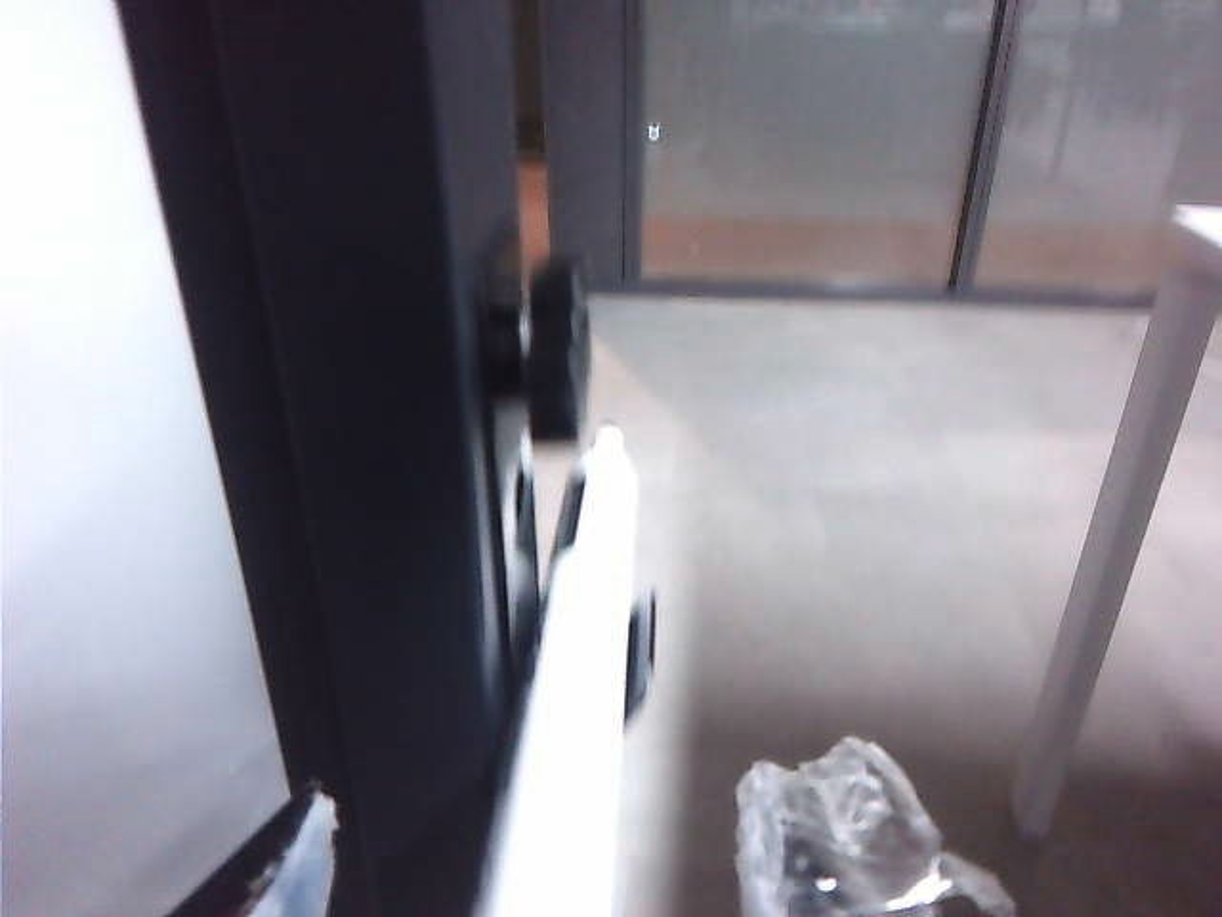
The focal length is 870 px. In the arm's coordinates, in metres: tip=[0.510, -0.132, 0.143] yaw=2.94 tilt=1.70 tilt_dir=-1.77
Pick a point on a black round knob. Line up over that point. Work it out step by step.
Black round knob: pixel (556, 354)
Where the gripper would land: (543, 852)
Offset right in the picture ≈ 0.000 m
Offset up in the picture ≈ 0.025 m
Picture right, in the arm's axes = (cos(yaw), sin(yaw)) = (cos(2.94), sin(2.94)) = (-0.980, 0.200)
Picture up, in the arm's axes = (-sin(yaw), cos(yaw)) = (-0.200, -0.980)
Move = offset right × picture right + offset up × picture up = 0.000 × (-0.980, 0.200) + 0.025 × (-0.200, -0.980) = (-0.005, -0.025) m
Goal = tip + move = (0.510, -0.132) + (-0.005, -0.025) = (0.505, -0.157) m
Length of the move = √((-0.005)² + (-0.025)²) = 0.025 m
Lined up before the move (within 0.02 m)? 0.025 ≥ 0.02, so no
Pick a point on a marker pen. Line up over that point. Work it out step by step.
Marker pen: pixel (583, 652)
Where the gripper would land: (543, 852)
Offset right in the picture ≈ 0.003 m
Offset up in the picture ≈ 0.032 m
Picture right, in the arm's axes = (cos(yaw), sin(yaw)) = (cos(2.94), sin(2.94)) = (-0.980, 0.200)
Picture up, in the arm's axes = (-sin(yaw), cos(yaw)) = (-0.200, -0.980)
Move = offset right × picture right + offset up × picture up = 0.003 × (-0.980, 0.200) + 0.032 × (-0.200, -0.980) = (-0.009, -0.031) m
Goal = tip + move = (0.510, -0.132) + (-0.009, -0.031) = (0.501, -0.163) m
Length of the move = √((-0.009)² + (-0.031)²) = 0.032 m
Lined up before the move (within 0.02 m)? 0.032 ≥ 0.02, so no
